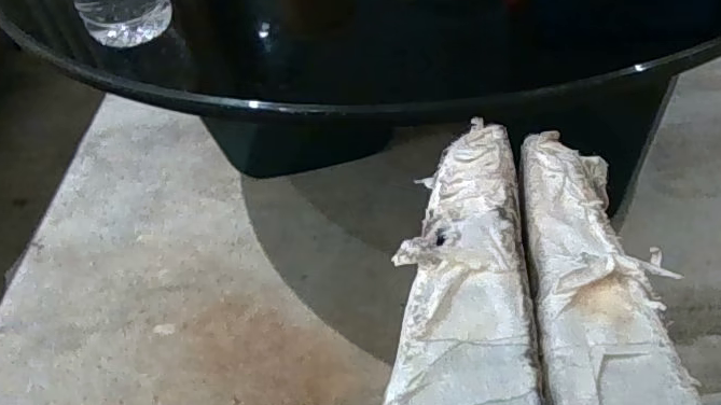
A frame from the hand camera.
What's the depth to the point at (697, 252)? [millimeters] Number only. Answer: 857
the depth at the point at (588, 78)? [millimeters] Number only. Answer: 460
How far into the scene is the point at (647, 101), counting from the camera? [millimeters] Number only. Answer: 718
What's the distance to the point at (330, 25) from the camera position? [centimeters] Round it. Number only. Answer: 55
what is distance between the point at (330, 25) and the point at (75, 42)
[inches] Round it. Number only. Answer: 8
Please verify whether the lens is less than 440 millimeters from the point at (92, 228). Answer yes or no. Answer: no
